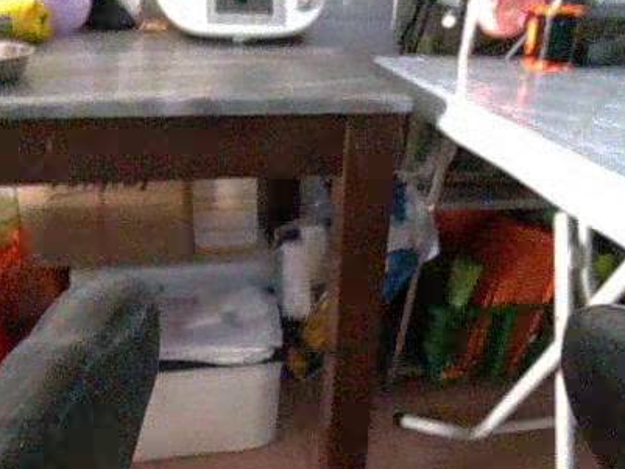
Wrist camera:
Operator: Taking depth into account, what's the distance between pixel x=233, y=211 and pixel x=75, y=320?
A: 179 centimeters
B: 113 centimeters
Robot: B
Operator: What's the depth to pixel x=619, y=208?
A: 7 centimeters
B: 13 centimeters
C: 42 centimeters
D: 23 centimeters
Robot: C
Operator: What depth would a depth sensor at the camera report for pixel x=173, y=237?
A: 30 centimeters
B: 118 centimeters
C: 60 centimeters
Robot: B
